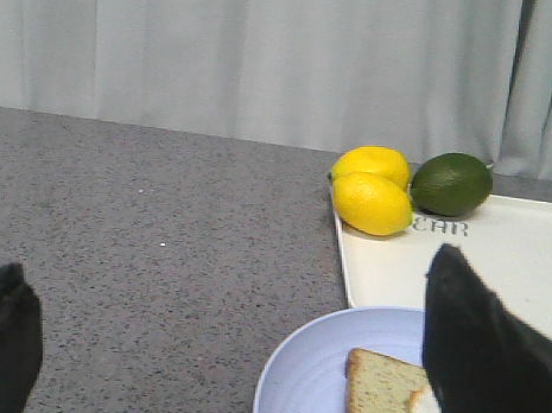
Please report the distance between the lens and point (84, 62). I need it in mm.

698 mm

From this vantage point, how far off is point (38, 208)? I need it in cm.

52.9 cm

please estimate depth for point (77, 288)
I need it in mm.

438 mm

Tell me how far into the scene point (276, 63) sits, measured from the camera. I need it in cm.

70.7 cm

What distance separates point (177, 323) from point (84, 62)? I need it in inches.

16.3 in

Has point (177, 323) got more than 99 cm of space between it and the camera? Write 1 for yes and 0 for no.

0

